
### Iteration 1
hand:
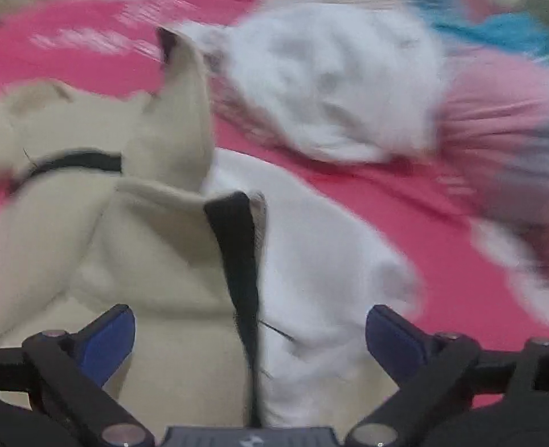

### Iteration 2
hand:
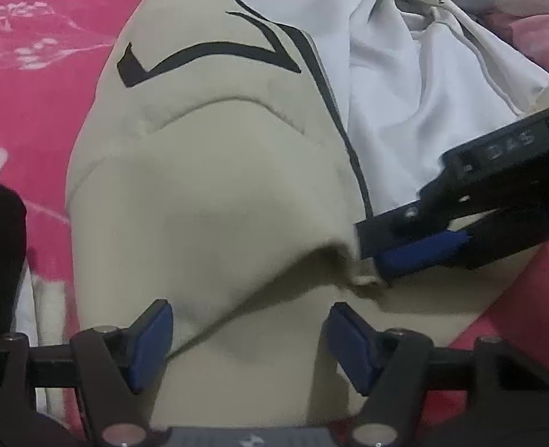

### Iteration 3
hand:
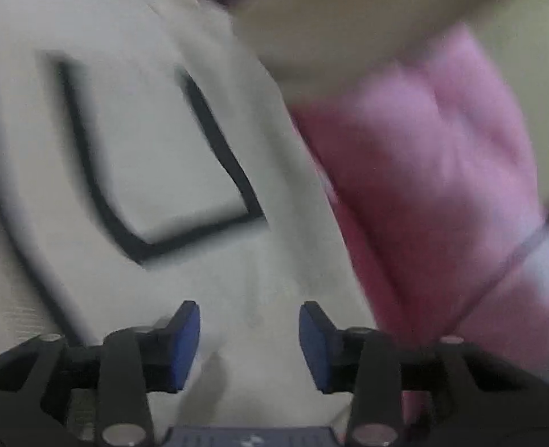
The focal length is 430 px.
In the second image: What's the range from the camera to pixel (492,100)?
38.8 centimetres
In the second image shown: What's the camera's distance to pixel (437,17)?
44.9 centimetres
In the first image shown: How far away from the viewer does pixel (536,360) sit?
8.2 centimetres
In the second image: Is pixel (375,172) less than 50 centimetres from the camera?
Yes
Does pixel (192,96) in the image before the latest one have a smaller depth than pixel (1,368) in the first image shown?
No
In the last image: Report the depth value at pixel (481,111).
47.6 centimetres
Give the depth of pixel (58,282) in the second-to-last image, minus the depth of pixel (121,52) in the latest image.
-3.0 centimetres
